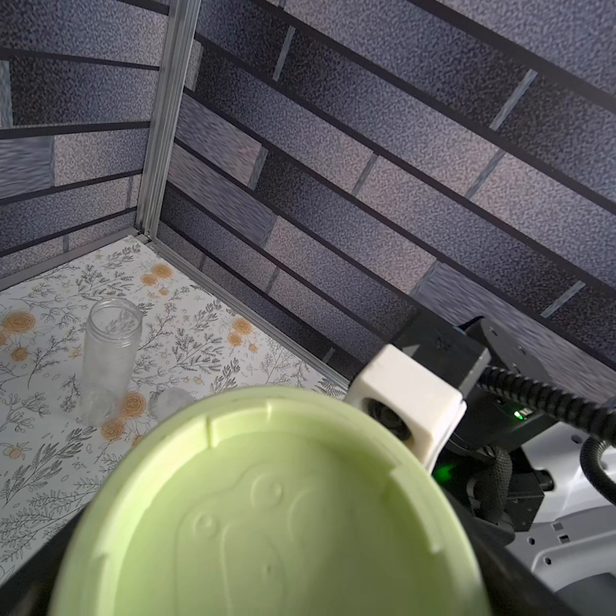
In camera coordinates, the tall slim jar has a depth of 37cm.
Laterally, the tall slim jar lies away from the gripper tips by 17cm left.
